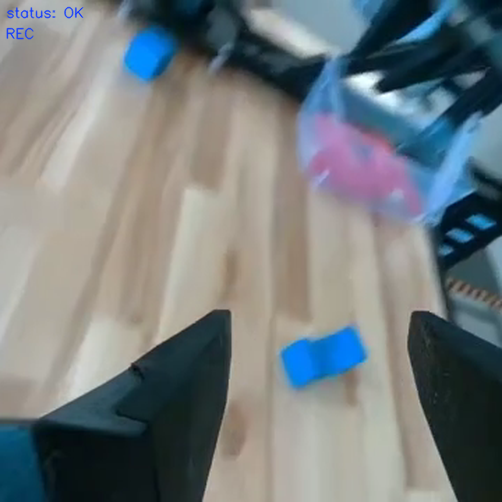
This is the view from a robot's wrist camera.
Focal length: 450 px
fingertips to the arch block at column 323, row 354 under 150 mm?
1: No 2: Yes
1: No

